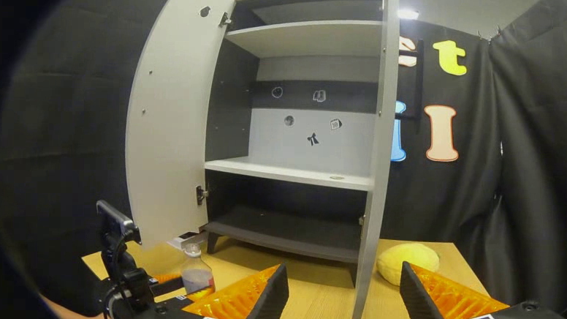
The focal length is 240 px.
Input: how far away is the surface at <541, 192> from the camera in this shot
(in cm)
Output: Approx. 44.2cm
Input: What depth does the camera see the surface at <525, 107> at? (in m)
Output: Approx. 0.552m
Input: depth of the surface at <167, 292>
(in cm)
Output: Approx. 31.8cm
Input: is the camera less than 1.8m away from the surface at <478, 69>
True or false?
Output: True
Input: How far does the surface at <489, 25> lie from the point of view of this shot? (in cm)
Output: Approx. 79.7cm
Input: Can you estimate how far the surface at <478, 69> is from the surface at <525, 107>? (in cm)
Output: Approx. 40.0cm
